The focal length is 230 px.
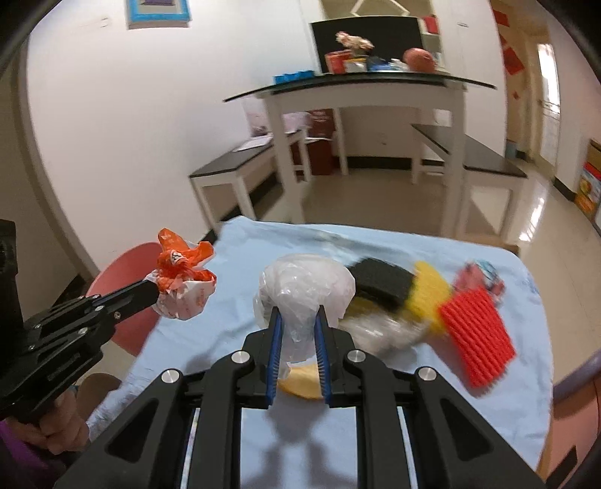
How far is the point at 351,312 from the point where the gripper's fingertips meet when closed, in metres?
0.105

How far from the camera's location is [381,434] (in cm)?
4.3

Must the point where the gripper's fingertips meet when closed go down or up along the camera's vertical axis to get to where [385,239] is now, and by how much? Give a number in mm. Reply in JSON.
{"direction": "up", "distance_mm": 60}

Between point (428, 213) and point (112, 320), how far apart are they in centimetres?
144.8

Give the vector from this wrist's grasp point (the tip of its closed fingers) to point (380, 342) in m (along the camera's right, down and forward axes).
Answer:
(0.068, 0.038, 0.050)

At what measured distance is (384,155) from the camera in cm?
170.5

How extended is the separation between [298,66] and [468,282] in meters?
1.964

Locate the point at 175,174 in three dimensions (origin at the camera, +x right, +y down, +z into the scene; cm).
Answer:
(-60.8, -39.5, 97.0)

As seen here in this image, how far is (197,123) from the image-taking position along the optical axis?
1020 millimetres

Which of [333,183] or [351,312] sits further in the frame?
[333,183]

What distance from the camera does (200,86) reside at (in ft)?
3.133

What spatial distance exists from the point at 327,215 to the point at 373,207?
29.2 cm

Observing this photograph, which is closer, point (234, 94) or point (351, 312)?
point (351, 312)

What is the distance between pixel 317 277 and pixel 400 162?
6.330 feet

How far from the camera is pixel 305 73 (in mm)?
1395

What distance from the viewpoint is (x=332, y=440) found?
148 millimetres

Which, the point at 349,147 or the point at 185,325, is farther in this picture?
the point at 349,147

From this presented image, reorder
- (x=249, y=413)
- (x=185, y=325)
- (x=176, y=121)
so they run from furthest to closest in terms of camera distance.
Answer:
(x=176, y=121), (x=185, y=325), (x=249, y=413)

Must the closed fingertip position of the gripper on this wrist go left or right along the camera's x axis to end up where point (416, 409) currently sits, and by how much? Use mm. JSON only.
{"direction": "right", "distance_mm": 37}

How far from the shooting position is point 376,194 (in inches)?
57.49

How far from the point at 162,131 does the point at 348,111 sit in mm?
1367

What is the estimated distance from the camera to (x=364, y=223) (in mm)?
1246

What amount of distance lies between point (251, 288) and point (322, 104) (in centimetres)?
61.3

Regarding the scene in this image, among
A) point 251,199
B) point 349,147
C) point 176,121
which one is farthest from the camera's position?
point 349,147

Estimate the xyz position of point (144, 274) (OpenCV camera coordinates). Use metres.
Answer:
(-0.351, 0.043, 0.439)

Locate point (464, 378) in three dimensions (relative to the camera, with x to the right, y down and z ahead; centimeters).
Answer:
(15.8, 11.8, 15.5)

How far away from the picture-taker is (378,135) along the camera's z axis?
5.288ft
